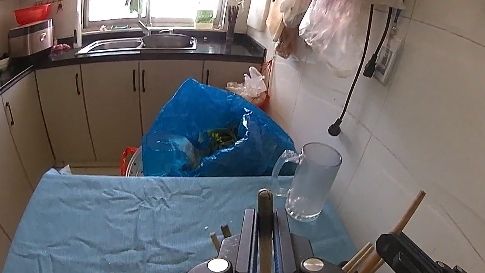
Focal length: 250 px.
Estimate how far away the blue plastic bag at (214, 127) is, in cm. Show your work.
Actual size ~ 39.9 cm
Edge pixels: (151, 127), (280, 127)
Apparent size = 280 - 151 = 129 px
Distance = focal length * actual size / apparent size = 250 * 39.9 / 129 = 77.3 cm
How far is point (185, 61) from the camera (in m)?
1.247
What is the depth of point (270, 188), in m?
0.574
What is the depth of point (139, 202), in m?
0.453
